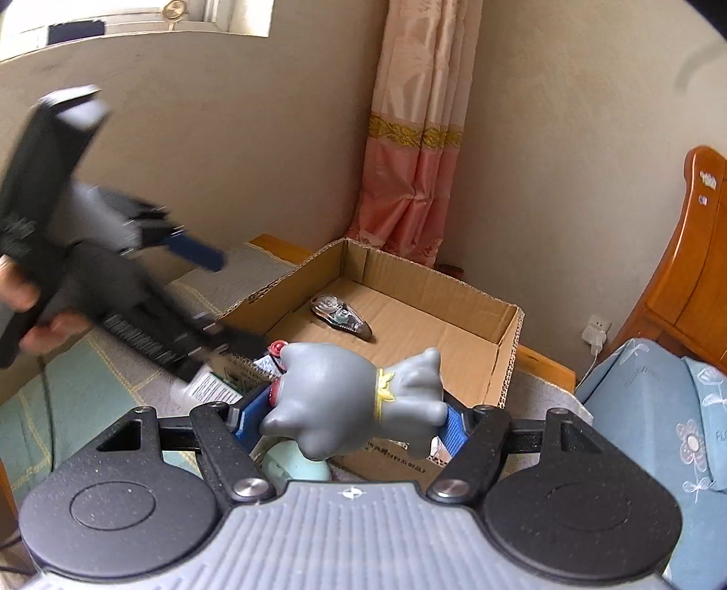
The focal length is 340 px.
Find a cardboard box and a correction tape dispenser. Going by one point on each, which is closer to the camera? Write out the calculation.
Cardboard box: at (509, 345), depth ≈ 33.8 cm
Correction tape dispenser: at (341, 317), depth ≈ 39.4 cm
Comparison: 33.8 < 39.4
Closer to the camera: cardboard box
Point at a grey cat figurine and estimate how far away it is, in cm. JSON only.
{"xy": [350, 400], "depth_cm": 11.3}
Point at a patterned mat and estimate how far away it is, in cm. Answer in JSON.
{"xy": [68, 386], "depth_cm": 27.7}
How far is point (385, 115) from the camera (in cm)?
69.9
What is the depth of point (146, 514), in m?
0.043
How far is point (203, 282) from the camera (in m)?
0.444
